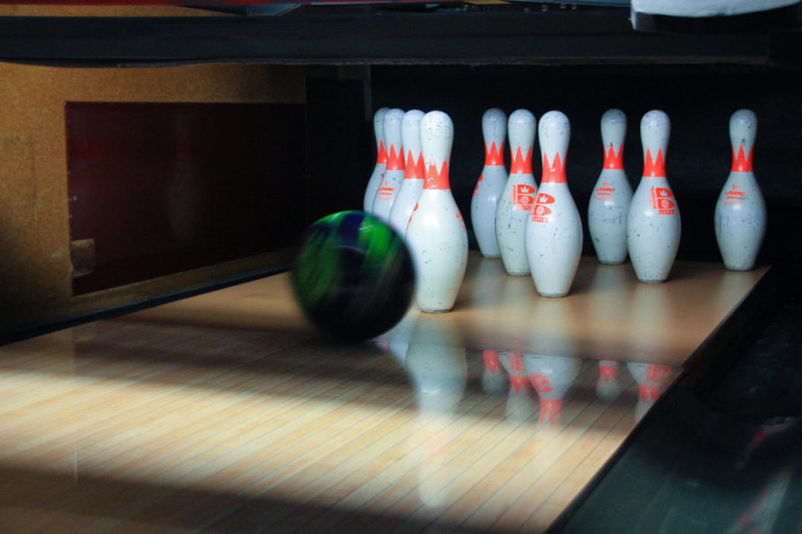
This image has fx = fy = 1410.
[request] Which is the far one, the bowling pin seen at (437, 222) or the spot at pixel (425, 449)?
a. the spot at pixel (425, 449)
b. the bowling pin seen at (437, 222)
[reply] b. the bowling pin seen at (437, 222)
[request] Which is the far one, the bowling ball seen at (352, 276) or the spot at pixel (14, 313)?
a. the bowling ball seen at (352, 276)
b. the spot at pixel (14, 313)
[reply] b. the spot at pixel (14, 313)
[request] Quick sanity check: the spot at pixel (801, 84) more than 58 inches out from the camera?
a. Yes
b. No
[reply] a. Yes
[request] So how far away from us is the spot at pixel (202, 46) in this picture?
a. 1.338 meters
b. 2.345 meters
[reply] b. 2.345 meters
